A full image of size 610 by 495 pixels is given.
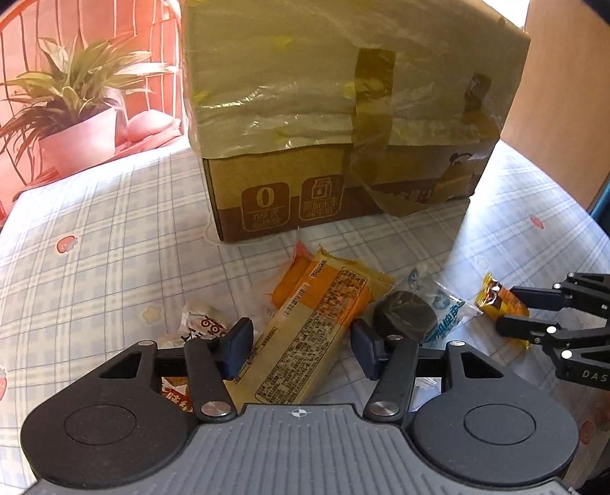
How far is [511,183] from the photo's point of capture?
1.132 feet

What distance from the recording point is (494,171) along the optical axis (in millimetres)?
361

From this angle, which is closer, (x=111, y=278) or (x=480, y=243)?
(x=111, y=278)

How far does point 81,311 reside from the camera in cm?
17.8

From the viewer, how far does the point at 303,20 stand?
0.375 ft

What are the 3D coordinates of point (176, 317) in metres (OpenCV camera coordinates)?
(-0.086, 0.042, 0.185)

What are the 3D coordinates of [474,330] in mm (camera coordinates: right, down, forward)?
(138, 57, 189)

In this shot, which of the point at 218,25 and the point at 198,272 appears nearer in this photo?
the point at 218,25

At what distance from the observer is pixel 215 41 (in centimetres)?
11.2

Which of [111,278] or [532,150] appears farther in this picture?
[532,150]

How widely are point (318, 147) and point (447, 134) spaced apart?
0.118 m

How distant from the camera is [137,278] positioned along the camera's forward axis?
0.203 meters

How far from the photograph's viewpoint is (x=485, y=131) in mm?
217

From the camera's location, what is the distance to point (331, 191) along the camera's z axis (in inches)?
8.71

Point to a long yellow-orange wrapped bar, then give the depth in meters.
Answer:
(315, 331), 0.153 meters

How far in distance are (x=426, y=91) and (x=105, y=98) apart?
44.1cm

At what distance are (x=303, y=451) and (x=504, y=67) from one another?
11.80 inches

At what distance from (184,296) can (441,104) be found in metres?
0.245
